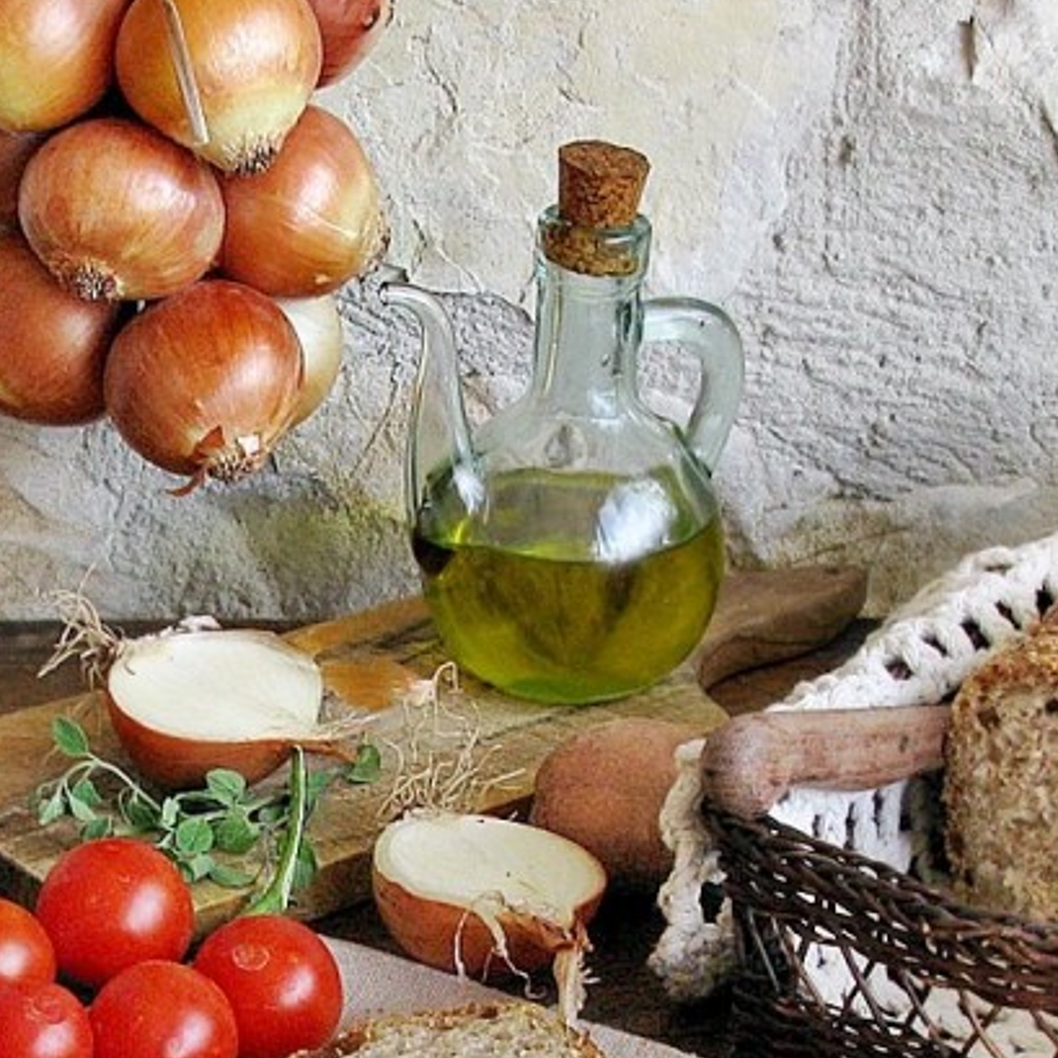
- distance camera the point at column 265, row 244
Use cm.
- 108.1 cm.
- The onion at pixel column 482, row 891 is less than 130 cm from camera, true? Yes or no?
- Yes.
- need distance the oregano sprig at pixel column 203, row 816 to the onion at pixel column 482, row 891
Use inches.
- 3.6 in.
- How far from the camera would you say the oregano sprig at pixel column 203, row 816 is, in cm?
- 105.1 cm.
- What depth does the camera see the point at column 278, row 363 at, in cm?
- 108.6 cm.
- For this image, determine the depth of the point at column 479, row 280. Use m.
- 1.203 m.
